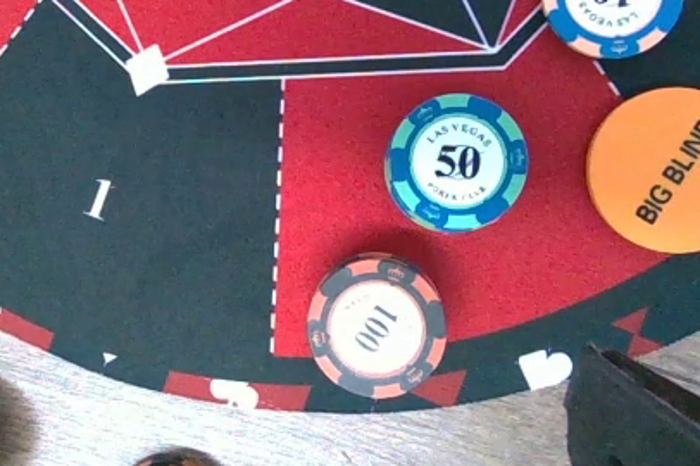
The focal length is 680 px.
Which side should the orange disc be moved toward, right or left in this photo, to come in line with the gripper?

left

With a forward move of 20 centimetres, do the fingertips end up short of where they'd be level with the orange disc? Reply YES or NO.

NO

